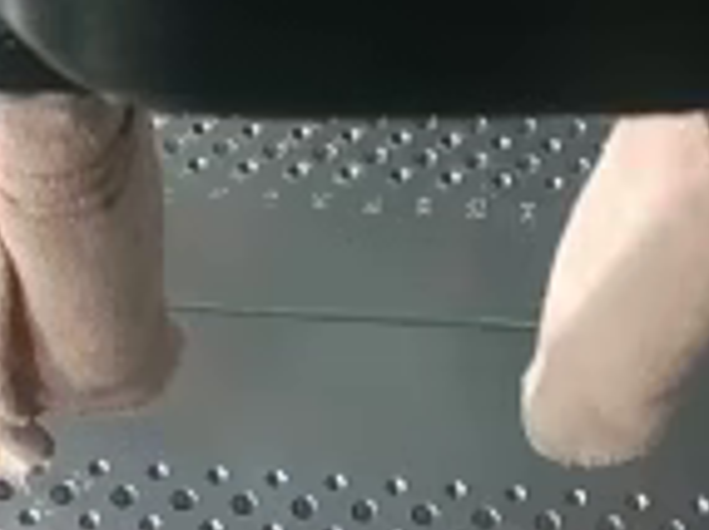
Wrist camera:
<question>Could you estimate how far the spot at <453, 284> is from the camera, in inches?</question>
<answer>22.0 inches</answer>
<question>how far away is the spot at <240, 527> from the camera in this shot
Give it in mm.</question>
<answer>492 millimetres</answer>
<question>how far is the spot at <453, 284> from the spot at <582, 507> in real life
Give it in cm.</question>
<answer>10.0 centimetres</answer>
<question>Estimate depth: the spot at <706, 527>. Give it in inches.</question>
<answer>19.7 inches</answer>
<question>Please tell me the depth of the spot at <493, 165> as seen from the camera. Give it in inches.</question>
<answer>23.5 inches</answer>
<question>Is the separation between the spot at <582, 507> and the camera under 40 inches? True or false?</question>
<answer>True</answer>
